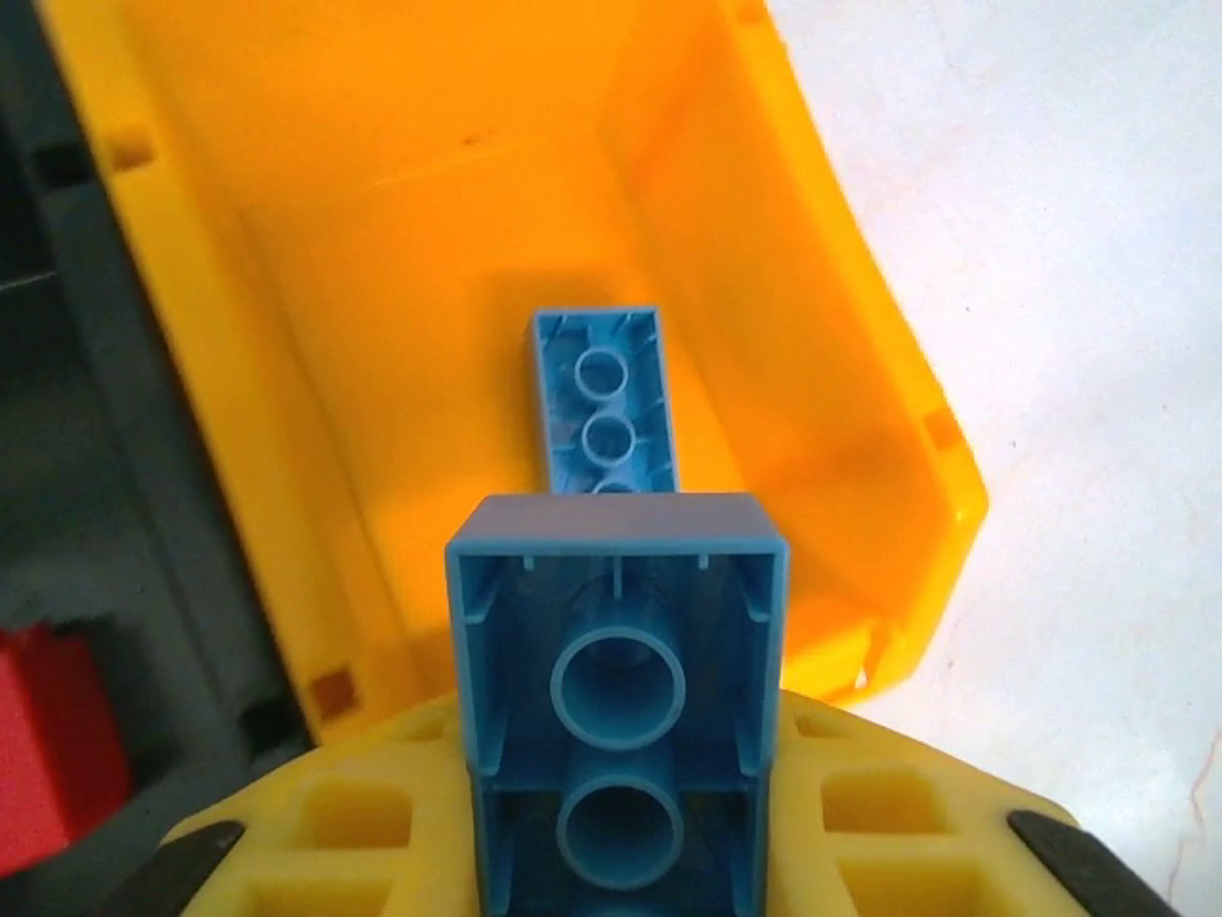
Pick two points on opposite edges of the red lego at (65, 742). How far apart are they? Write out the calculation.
Physical size ~ 4.4 cm
Edges: (65, 637), (65, 847)
Size in the image = 847 - 637 = 210 px
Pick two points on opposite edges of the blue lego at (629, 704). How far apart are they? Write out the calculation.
Physical size ~ 2.9 cm
Edges: (463, 704), (776, 704)
Size in the image = 776 - 463 = 313 px
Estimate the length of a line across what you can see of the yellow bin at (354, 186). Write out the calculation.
Physical size ~ 11.8 cm
Edges: (206, 441), (842, 201)
Size in the image = sqrt((842 - 206)**2 + (441 - 201)**2) = 680 px
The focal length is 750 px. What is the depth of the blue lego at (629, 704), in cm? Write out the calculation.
Distance from the camera = focal length * physical size / size in the image = 750 * 2.9 / 313 = 6.9 cm
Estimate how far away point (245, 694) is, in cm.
10.7
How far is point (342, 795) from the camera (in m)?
0.067
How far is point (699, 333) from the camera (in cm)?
19.9
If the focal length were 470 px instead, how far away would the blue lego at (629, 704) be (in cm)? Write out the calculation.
Distance from the camera = focal length * physical size / size in the image = 470 * 2.9 / 313 = 4.4 cm
